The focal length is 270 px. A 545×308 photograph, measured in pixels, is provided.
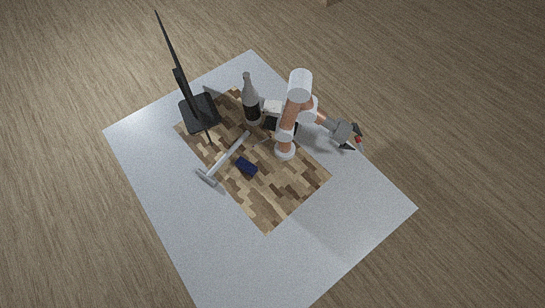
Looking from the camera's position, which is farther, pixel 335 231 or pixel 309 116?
pixel 335 231

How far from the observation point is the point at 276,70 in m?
2.344

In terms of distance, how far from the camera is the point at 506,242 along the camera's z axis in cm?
162.5

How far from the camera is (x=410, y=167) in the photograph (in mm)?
1875

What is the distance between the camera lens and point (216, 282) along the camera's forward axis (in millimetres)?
984

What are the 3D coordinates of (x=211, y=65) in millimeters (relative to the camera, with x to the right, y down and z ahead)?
(-543, -781, 2399)

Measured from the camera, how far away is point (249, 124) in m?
1.289

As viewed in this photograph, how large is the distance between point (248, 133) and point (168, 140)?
0.379m

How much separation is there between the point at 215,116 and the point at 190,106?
130 millimetres

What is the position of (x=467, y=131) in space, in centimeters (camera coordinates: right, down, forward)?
(143.1, -16.7, 199.1)

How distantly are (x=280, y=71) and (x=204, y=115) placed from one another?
120.9 centimetres

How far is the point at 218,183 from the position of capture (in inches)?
45.53

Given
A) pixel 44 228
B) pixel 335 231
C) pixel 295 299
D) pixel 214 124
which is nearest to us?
pixel 295 299

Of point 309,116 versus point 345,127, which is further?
point 345,127

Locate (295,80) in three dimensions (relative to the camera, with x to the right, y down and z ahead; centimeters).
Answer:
(6.9, -21.7, 80.1)

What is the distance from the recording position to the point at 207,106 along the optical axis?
4.425 feet

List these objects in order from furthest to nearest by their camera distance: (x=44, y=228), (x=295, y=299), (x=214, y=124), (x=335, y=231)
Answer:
(x=44, y=228) → (x=214, y=124) → (x=335, y=231) → (x=295, y=299)

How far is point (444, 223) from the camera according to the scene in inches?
66.52

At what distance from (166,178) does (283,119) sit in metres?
0.592

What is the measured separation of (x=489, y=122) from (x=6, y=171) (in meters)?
3.577

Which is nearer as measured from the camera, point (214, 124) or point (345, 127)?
point (345, 127)

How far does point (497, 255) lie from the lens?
62.77 inches

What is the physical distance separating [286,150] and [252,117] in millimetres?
226
